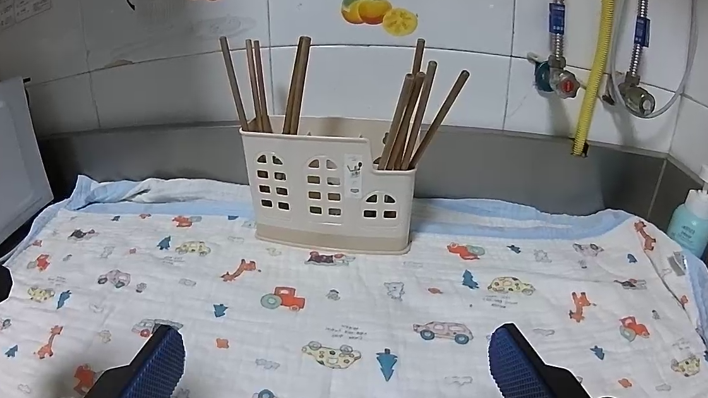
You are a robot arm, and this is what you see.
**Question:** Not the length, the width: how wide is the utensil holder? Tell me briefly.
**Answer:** 7.4 inches, roughly.

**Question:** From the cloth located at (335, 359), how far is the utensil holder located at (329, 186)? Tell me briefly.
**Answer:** I get 7.3 inches.

